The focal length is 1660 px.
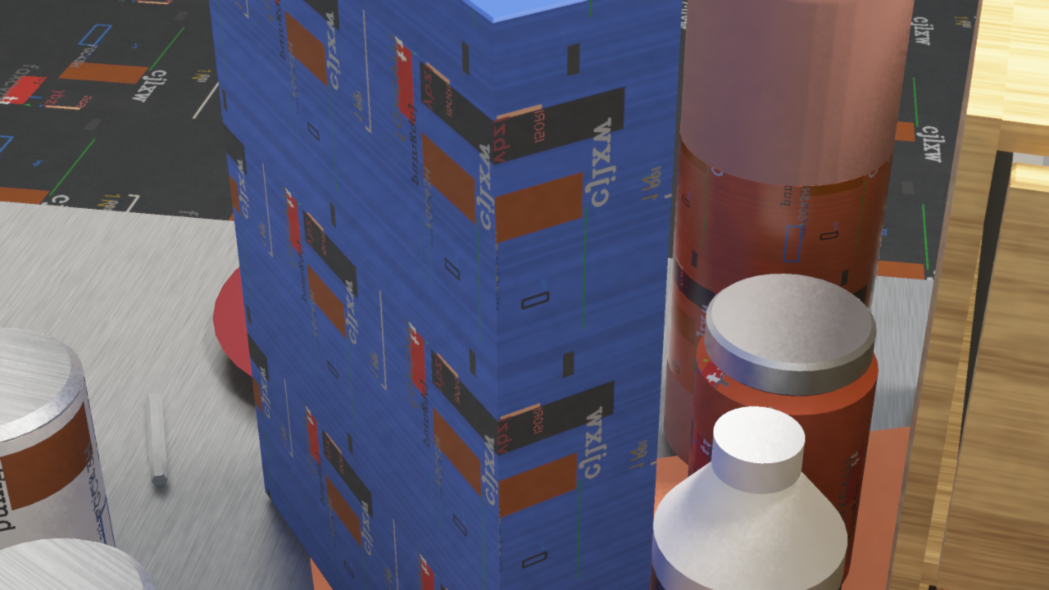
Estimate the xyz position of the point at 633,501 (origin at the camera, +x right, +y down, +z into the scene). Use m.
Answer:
(0.035, 0.066, 0.528)

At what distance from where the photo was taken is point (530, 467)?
49.5 cm

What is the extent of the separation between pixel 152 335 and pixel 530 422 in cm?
40.2

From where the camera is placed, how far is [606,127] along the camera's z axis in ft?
1.461

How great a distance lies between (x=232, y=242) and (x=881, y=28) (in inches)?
16.58

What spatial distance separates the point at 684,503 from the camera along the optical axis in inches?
22.20

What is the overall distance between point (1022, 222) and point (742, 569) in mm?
189

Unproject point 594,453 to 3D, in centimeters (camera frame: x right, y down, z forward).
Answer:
(2.1, 4.8, 50.7)

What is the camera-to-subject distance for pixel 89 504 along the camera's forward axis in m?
0.645

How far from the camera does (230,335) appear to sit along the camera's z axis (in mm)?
816

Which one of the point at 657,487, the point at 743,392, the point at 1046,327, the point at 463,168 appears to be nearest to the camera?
the point at 1046,327

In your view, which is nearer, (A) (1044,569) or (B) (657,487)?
(A) (1044,569)

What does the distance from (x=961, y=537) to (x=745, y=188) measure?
0.233 m

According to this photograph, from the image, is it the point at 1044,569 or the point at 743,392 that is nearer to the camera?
the point at 1044,569

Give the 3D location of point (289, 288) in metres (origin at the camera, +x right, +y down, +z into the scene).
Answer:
(-0.087, -0.003, 0.618)

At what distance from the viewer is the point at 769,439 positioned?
547 mm

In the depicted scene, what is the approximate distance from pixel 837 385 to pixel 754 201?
88 millimetres

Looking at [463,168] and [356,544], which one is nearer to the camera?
[463,168]

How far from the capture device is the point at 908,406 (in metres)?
0.790

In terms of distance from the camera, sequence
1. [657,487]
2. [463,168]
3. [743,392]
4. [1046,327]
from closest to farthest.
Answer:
[1046,327], [463,168], [743,392], [657,487]

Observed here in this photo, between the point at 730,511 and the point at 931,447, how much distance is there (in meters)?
0.107

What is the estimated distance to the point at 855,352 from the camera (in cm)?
61.0

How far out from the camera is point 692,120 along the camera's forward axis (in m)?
0.667
